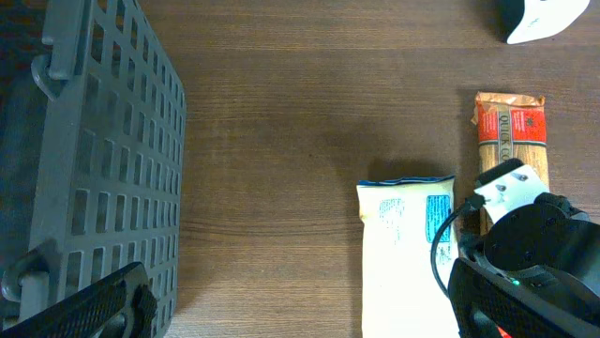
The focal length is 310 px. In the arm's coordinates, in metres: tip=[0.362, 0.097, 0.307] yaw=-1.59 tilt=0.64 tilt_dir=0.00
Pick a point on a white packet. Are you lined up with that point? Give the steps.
White packet: at (407, 205)
Going straight down, the gripper lands at: (304, 239)
Offset right in the image ≈ 0.129 m
Offset up in the image ≈ 0.044 m
Image right, in the arm's axes = (cos(yaw), sin(yaw)) = (cos(-1.59), sin(-1.59)) = (-0.019, -1.000)
Image up, in the arm's axes = (-sin(yaw), cos(yaw)) = (1.000, -0.019)
Move = offset right × image right + offset up × image up = 0.129 × (-0.019, -1.000) + 0.044 × (1.000, -0.019) = (0.042, -0.130) m
Goal = tip + move = (0.362, 0.097) + (0.042, -0.130) = (0.404, -0.033) m
Distance to move = √(0.042² + (-0.130)²) = 0.137 m
Lined up (within 0.02 m)? 0.137 ≥ 0.02, so no
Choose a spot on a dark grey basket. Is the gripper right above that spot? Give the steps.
Dark grey basket: at (105, 216)
Going straight down, the gripper lands at: (304, 239)
Offset right in the image ≈ -0.141 m
Offset up in the image ≈ 0.021 m
Image right, in the arm's axes = (cos(yaw), sin(yaw)) = (cos(-1.59), sin(-1.59)) = (-0.019, -1.000)
Image up, in the arm's axes = (-sin(yaw), cos(yaw)) = (1.000, -0.019)
Move = offset right × image right + offset up × image up = -0.141 × (-0.019, -1.000) + 0.021 × (1.000, -0.019) = (0.024, 0.141) m
Goal = tip + move = (0.362, 0.097) + (0.024, 0.141) = (0.386, 0.238) m
Distance to move = √(0.024² + 0.141²) = 0.143 m
Lined up (within 0.02 m)? 0.143 ≥ 0.02, so no
